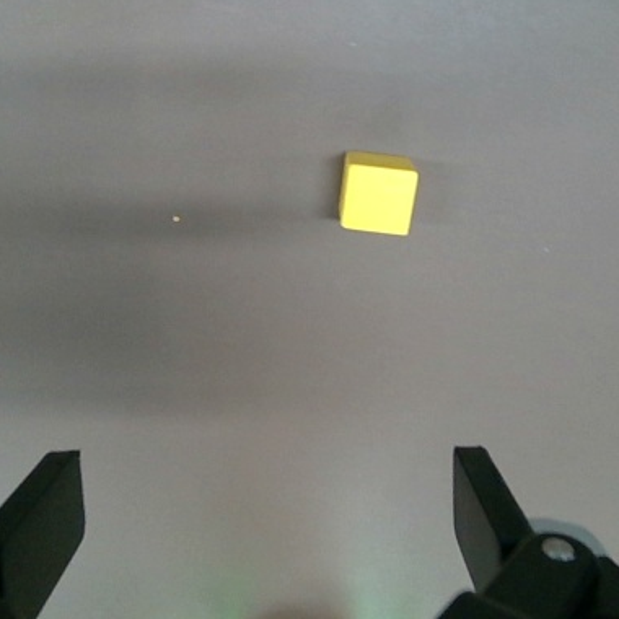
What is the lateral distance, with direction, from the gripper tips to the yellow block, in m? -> 0.063 metres right.
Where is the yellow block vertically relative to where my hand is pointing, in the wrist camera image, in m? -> 0.060 metres up.
